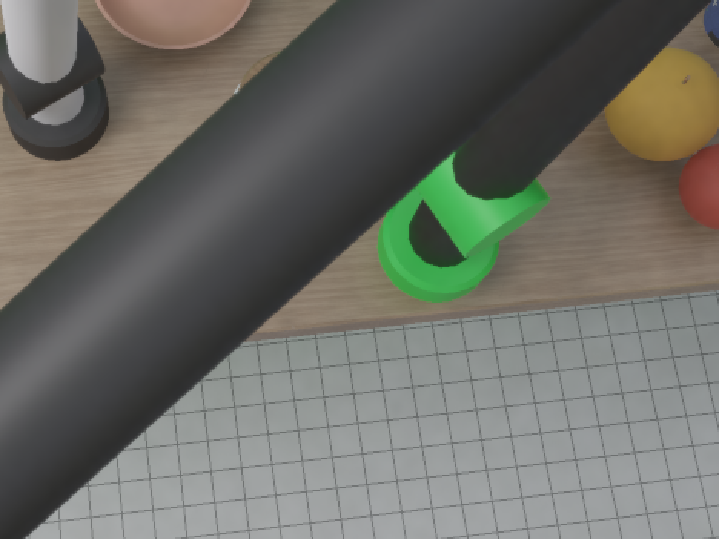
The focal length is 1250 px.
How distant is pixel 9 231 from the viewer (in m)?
0.87

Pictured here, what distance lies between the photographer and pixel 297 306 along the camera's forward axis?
0.88 m

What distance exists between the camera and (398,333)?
170.2cm

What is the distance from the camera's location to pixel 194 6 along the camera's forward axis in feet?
3.05

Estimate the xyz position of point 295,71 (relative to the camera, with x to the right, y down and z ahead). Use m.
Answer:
(-0.015, -0.047, 0.293)

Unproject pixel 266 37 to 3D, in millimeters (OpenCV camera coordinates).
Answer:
(-70, -175, 934)

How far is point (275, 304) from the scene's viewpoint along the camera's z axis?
0.31m

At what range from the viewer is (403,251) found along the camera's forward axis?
2.840ft

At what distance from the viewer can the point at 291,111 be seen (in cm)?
28.9

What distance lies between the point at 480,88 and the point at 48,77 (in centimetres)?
53.2

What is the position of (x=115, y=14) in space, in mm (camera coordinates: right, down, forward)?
(-180, -188, 907)

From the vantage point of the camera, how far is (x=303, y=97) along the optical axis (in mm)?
289

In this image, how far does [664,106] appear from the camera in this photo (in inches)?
34.57
